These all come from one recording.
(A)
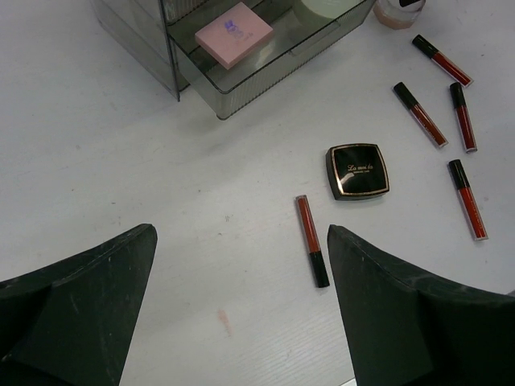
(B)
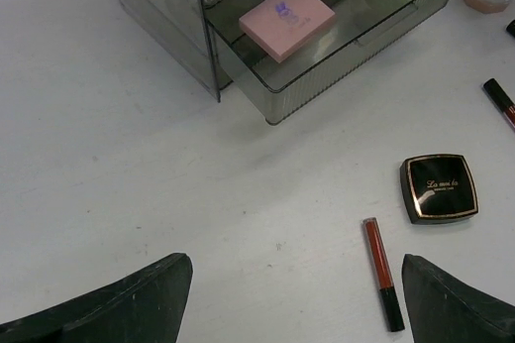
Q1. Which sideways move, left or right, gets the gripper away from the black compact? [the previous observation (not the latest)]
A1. Left.

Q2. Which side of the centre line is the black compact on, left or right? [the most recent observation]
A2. Right.

